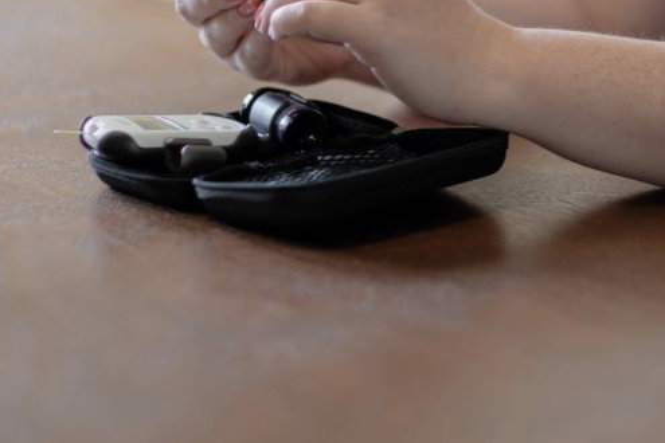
> Measure the black zippered case for me, longest side. (Unit: inches)
6.9 inches
